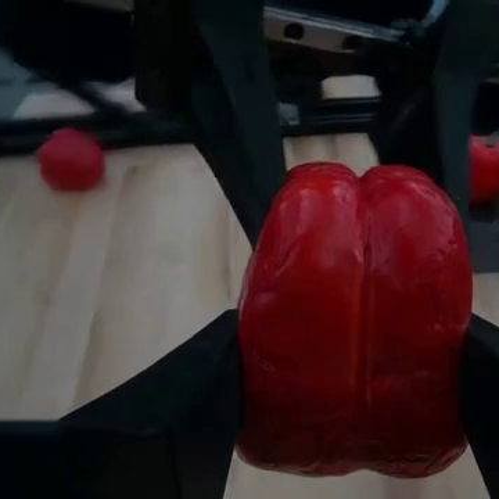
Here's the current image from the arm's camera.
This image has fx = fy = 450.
What width must the gripper clear to close on the red bell pepper near (355, 297)? -> 0.048 metres
